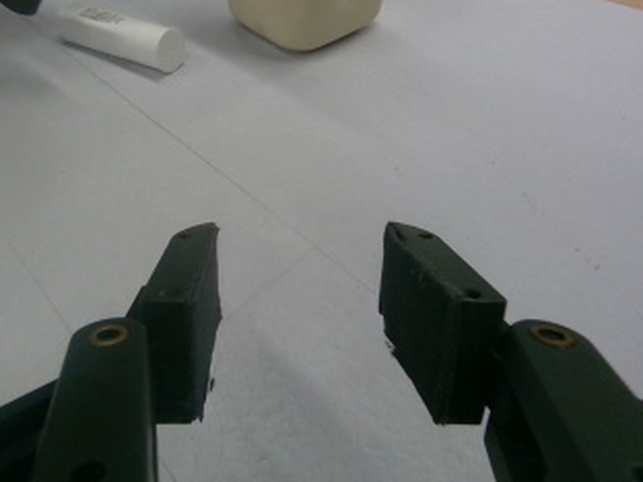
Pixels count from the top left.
From the tube seen at (122, 38) to the cup seen at (306, 13) it is 0.11 m.
For the tube, the width is 0.02 m.
The camera is separated from the tube by 0.26 m.
